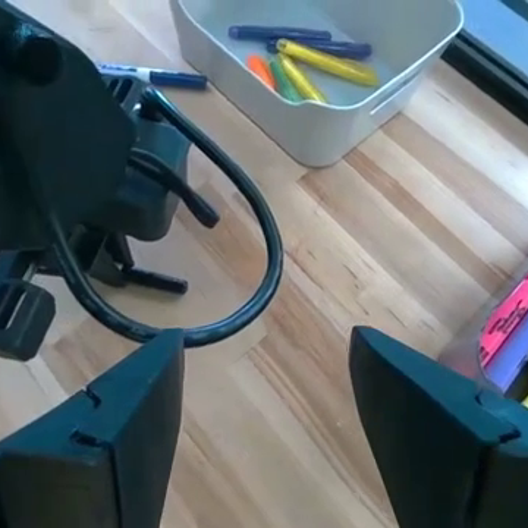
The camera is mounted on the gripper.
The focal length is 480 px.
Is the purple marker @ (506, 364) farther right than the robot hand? yes
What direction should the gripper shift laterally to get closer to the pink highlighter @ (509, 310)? right
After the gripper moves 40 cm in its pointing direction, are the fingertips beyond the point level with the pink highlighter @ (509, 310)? yes
